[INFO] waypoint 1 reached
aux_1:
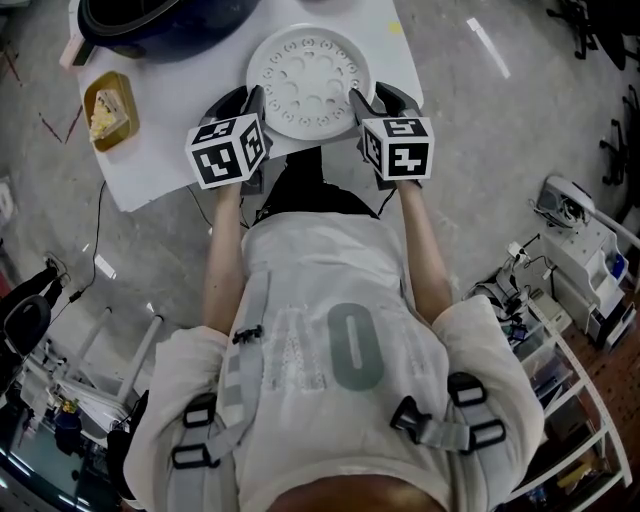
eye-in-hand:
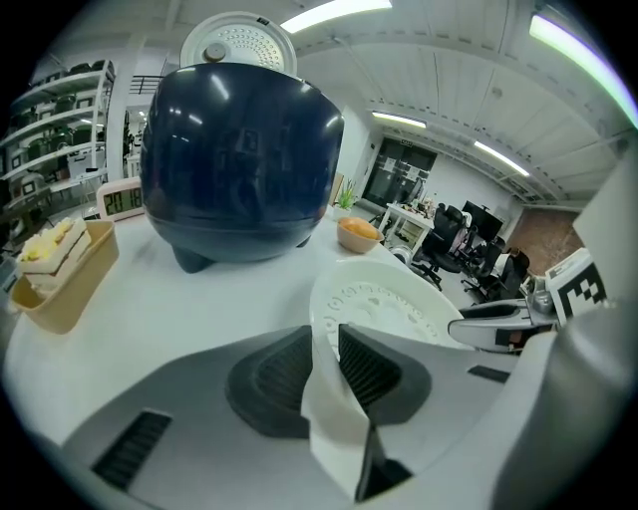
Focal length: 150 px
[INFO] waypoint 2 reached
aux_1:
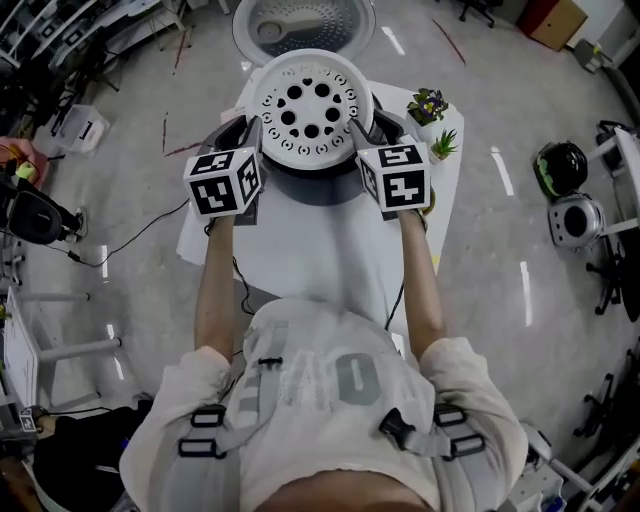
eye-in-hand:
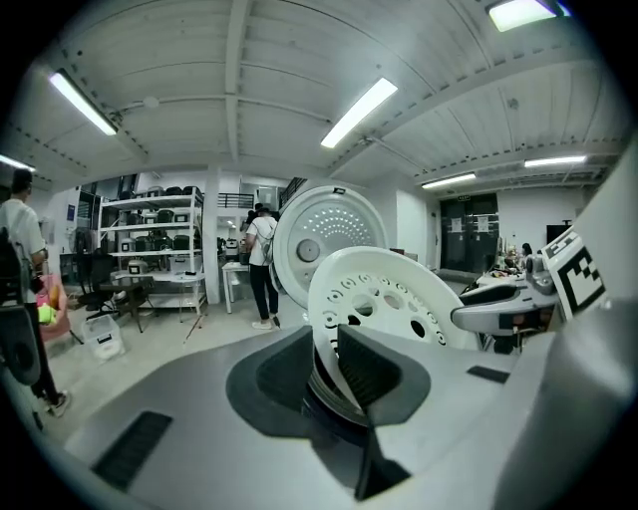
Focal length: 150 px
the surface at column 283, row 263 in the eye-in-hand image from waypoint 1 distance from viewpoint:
23.3 centimetres.
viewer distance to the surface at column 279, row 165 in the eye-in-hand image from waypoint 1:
13.4 centimetres.
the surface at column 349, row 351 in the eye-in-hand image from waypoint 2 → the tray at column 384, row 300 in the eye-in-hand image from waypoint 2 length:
9.8 centimetres.
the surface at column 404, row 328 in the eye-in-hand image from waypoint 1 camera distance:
15.8 centimetres.
